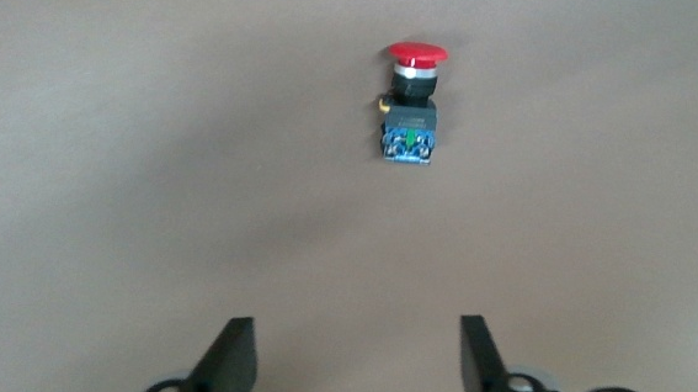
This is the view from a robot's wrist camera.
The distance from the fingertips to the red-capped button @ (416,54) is 20 cm.
